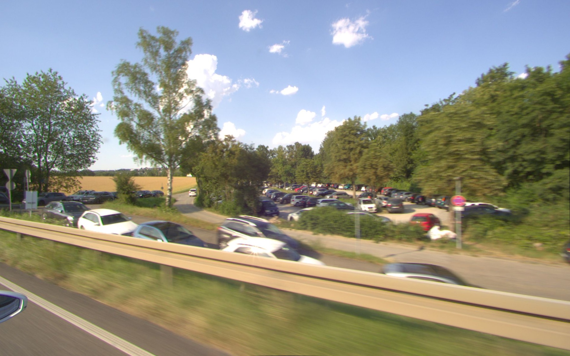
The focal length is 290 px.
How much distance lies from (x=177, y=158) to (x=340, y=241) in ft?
51.3

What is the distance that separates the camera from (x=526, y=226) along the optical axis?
61.4 feet

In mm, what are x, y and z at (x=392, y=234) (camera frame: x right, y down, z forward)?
(7153, 3299, 19550)

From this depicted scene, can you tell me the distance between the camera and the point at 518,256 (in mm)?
16039

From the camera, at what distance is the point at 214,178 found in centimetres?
3990

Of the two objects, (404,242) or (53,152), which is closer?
(404,242)

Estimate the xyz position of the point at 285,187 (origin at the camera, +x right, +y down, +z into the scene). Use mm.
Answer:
(-66, 983, 76597)

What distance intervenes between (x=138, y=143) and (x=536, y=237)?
28.9 m

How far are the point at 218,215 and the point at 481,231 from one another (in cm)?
2655

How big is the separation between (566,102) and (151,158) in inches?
1475

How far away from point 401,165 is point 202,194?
36913 millimetres

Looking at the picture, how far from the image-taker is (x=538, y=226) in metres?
18.2

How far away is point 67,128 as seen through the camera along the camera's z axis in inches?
1411

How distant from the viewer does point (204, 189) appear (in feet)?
141

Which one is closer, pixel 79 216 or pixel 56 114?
pixel 79 216

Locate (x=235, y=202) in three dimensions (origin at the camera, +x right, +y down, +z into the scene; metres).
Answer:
(-5.60, 2.02, 32.61)

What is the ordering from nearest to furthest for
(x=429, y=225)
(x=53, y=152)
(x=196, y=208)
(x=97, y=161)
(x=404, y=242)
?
(x=404, y=242)
(x=429, y=225)
(x=53, y=152)
(x=97, y=161)
(x=196, y=208)

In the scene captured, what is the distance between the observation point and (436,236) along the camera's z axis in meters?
18.9

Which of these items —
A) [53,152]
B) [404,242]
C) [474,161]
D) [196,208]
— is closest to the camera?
[474,161]

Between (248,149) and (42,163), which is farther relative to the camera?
(42,163)

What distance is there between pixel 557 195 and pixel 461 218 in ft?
32.3

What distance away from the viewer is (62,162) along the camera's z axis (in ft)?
111

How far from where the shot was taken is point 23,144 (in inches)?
1315
